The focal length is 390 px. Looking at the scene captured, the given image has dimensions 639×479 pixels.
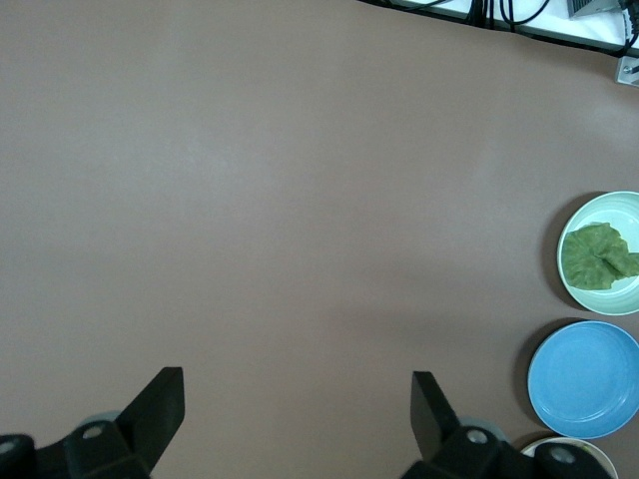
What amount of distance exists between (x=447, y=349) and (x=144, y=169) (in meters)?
0.561

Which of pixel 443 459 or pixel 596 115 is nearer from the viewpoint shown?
pixel 443 459

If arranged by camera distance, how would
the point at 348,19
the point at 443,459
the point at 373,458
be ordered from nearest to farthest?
the point at 443,459 < the point at 348,19 < the point at 373,458

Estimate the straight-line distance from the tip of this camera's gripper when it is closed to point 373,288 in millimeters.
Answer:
466

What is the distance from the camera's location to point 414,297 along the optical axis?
0.624 meters

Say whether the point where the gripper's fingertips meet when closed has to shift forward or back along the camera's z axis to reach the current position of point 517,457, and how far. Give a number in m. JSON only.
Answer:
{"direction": "back", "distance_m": 0.060}

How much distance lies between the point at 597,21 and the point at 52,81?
851 mm

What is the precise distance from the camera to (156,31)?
578 mm

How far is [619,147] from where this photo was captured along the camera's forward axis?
2.023 ft

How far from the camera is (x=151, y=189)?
23.46 inches

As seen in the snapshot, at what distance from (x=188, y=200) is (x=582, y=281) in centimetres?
64.3

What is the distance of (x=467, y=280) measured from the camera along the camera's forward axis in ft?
2.050

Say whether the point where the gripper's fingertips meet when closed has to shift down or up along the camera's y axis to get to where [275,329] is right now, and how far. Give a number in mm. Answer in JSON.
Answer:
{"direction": "down", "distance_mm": 75}

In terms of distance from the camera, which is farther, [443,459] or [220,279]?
[220,279]

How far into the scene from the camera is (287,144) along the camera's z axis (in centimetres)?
59.9

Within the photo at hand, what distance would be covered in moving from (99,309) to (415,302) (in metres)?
0.503

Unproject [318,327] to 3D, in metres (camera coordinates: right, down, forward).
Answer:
(-0.007, 0.135, 0.622)

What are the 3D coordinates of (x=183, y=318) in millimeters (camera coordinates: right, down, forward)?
(-221, 119, 612)

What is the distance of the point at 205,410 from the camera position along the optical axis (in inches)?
24.59

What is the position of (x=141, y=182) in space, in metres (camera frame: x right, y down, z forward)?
(-0.280, -0.095, 0.595)

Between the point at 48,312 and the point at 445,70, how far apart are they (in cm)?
72.9

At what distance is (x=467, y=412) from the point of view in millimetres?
641

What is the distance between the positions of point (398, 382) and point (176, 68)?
607 mm

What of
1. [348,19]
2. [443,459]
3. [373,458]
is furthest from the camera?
[373,458]

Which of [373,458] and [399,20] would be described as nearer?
[399,20]

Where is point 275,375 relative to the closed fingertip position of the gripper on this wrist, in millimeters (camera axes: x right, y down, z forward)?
(-67, 151, 460)

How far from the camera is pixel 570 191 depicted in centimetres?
62.0
